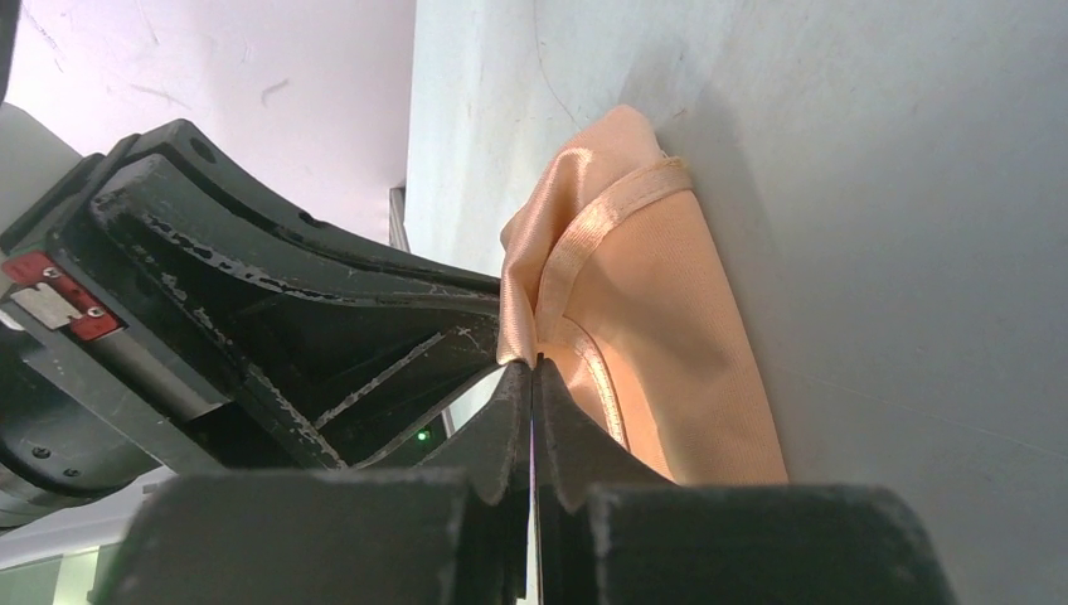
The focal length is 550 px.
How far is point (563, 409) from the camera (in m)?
0.103
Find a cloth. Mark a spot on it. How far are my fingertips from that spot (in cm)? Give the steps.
Where the fingertips would meet: at (532, 364), depth ≈ 14.9 cm
Cloth: at (617, 299), depth ≈ 12.7 cm
Ahead = object depth - fingertip depth = 12.7 - 14.9 = -2.2 cm
Right of the fingertips ≈ 2.0 cm
Down from the fingertips ≈ -1.8 cm
Straight-line distance = √(ahead² + right² + down²) = √((-2.2)² + 2.0² + (-1.8)²) = 3.5 cm
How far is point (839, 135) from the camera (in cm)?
9.3
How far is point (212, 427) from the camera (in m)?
0.136
